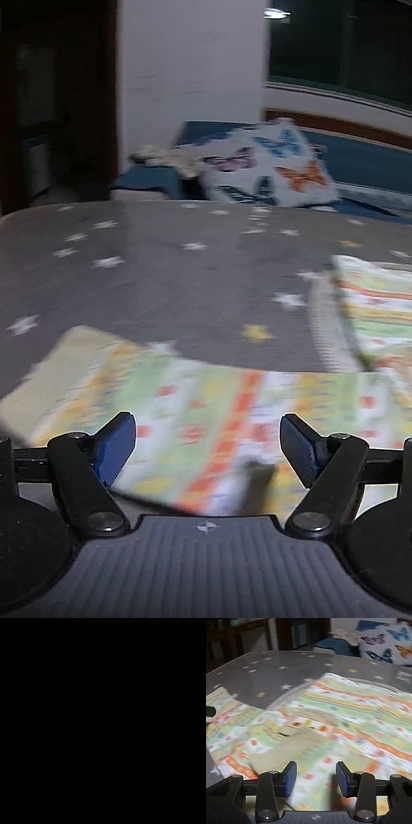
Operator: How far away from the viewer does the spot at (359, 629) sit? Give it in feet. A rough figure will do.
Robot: 5
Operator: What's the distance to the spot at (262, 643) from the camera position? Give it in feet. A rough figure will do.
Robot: 8
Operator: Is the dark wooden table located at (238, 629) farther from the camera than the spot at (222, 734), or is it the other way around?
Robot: dark wooden table located at (238, 629)
